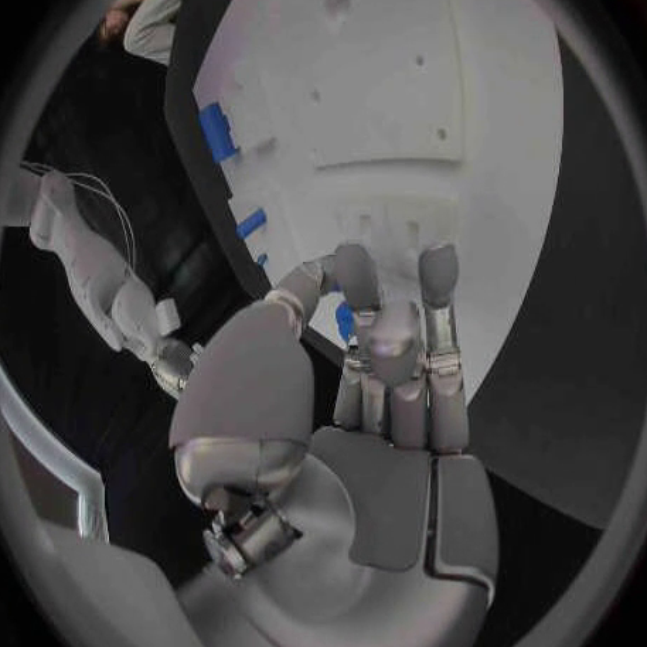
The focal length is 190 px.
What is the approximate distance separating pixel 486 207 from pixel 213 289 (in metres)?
1.27

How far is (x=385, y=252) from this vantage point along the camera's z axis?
134mm

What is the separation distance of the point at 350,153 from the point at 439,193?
5.8 centimetres

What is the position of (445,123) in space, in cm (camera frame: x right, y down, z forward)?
(5.6, -7.4, 6.0)

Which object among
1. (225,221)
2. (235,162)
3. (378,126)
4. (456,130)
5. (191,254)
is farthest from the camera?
(191,254)

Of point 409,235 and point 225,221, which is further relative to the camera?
point 225,221

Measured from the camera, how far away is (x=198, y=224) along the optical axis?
0.77 meters

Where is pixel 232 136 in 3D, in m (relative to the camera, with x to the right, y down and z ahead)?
(-0.102, -0.164, 0.161)

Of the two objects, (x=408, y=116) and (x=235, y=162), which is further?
(x=235, y=162)

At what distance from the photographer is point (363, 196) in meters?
0.12

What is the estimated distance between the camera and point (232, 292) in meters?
1.14

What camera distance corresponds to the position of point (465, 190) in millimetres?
76

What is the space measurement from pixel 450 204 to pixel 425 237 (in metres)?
0.02

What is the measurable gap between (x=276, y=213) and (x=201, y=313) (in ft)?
3.79

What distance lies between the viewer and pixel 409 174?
92mm

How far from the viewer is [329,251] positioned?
189 mm

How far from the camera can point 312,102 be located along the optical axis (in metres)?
0.10

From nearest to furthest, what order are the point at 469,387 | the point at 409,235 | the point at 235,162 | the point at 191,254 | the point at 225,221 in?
the point at 409,235
the point at 469,387
the point at 235,162
the point at 225,221
the point at 191,254

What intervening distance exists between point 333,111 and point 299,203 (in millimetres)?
90

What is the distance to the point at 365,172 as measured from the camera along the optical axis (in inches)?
4.35

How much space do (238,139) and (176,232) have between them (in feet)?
2.94

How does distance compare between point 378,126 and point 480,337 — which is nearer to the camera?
point 378,126

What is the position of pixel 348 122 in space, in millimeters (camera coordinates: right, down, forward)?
(15, -97, 91)
